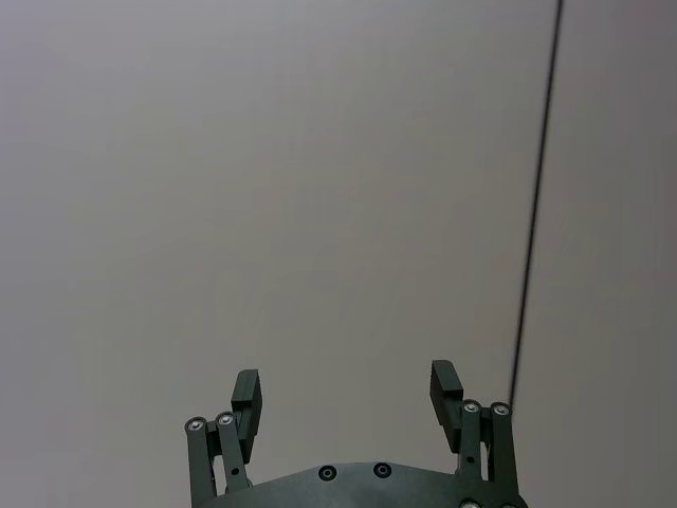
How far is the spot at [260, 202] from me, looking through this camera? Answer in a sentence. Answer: That's 312 mm.
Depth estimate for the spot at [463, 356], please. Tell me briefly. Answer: Close to 309 mm.
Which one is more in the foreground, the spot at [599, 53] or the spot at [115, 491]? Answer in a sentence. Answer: The spot at [599, 53] sits closer.
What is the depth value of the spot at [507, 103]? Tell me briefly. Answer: 293 mm from the camera.
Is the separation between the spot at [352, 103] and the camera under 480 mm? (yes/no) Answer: yes
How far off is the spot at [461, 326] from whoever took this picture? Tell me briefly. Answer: 308 mm from the camera.
